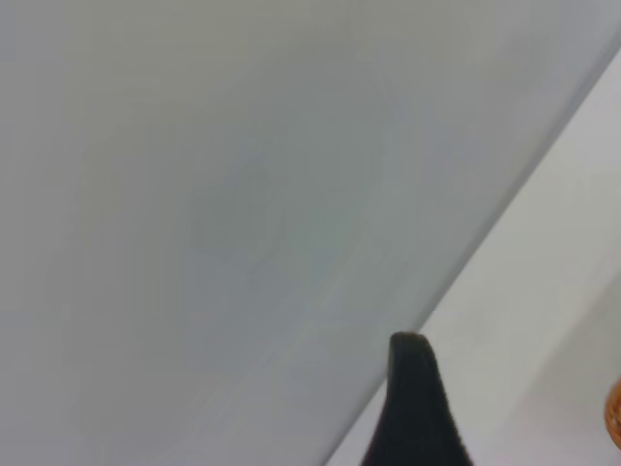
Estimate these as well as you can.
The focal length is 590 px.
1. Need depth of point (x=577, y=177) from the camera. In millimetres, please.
Approximately 722 millimetres.
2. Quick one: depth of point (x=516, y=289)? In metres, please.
Depth: 0.709 metres.
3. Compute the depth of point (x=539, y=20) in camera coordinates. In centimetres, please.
That's 67.9 centimetres.
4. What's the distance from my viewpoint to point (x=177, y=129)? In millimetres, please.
It's roughly 540 millimetres from the lens.
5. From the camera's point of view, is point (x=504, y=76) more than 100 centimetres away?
no
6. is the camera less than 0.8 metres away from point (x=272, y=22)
yes
